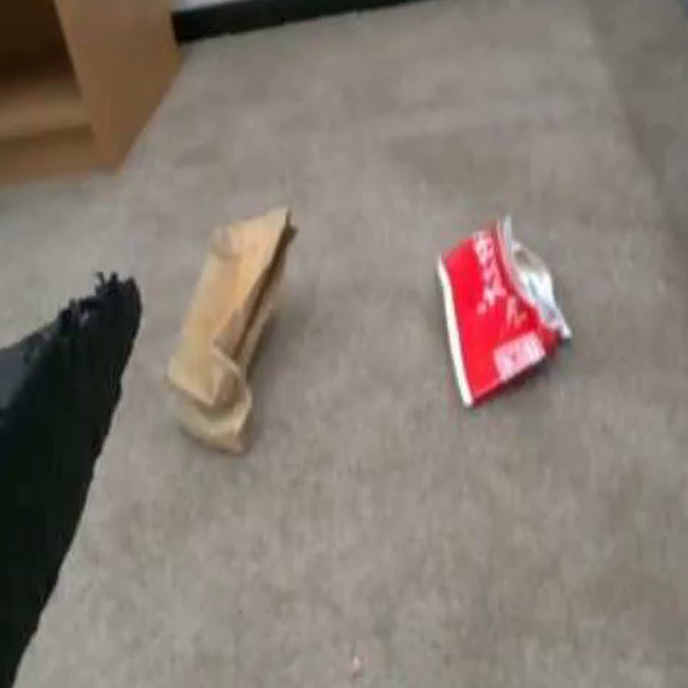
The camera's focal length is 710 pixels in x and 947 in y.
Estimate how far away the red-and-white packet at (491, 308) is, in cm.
63.8
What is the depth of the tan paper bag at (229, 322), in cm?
59.8
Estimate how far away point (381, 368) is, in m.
0.630
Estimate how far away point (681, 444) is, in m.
0.517
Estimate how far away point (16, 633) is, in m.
0.081
